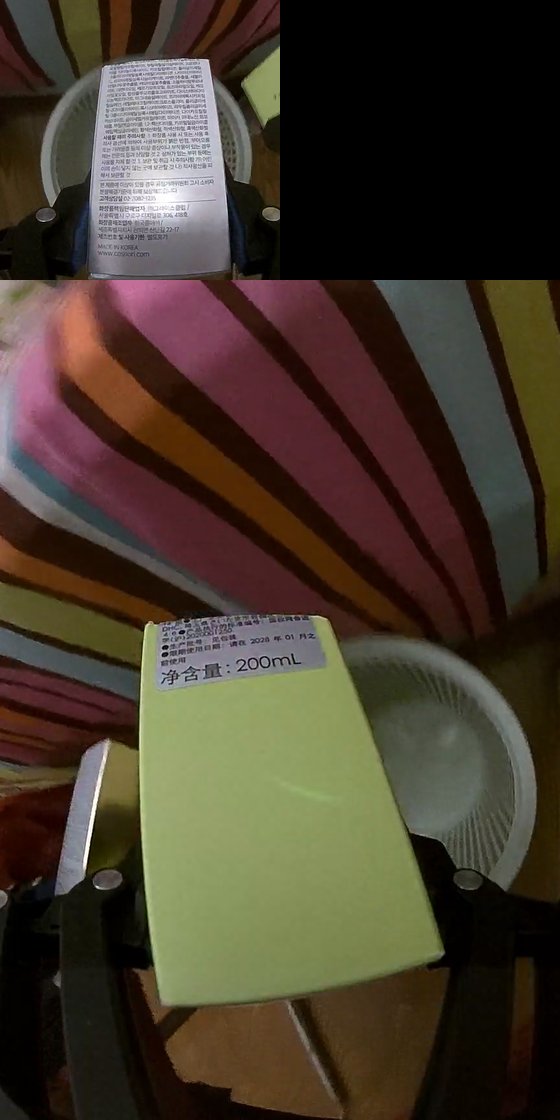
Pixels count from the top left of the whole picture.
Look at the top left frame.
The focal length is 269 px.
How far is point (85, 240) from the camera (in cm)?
7.6
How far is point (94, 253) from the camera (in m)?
0.075
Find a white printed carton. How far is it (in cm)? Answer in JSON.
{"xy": [158, 166], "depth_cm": 9.0}
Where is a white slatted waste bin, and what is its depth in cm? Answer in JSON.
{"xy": [58, 140], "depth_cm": 28.5}
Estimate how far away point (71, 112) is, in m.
0.301
